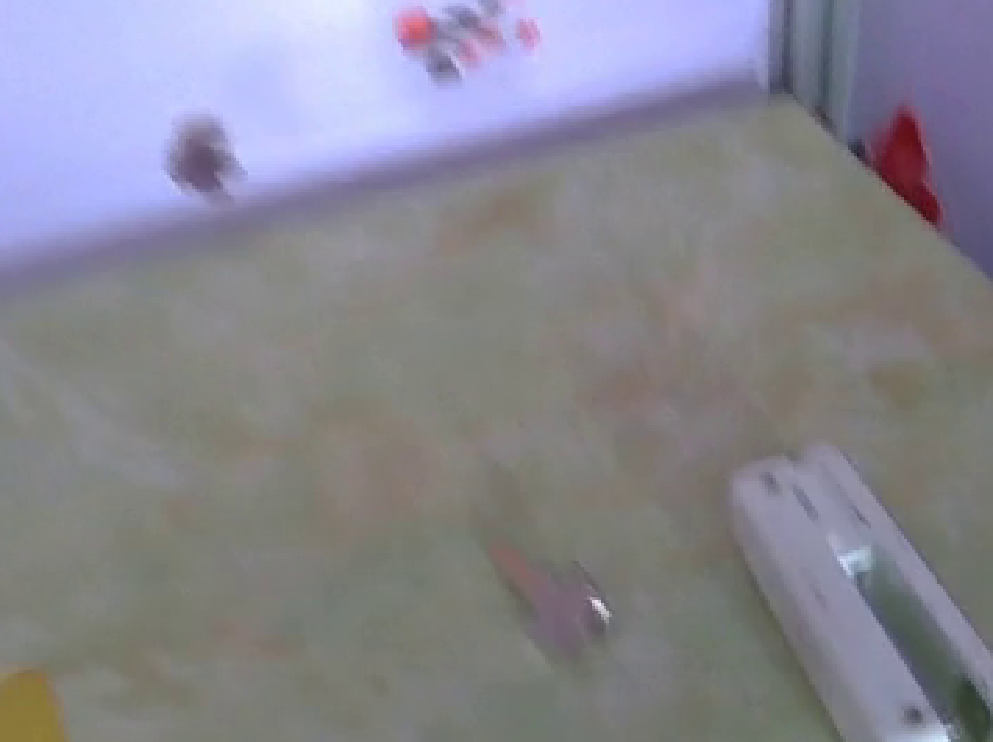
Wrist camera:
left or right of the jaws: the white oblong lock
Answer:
right
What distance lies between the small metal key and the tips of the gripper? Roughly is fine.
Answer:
10 inches
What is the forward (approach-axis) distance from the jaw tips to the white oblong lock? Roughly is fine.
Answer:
6 inches
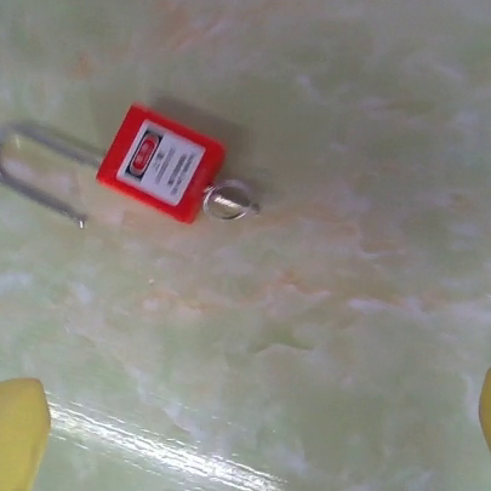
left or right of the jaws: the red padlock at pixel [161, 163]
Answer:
left
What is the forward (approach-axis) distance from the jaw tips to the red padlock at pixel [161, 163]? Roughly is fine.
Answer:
5 inches
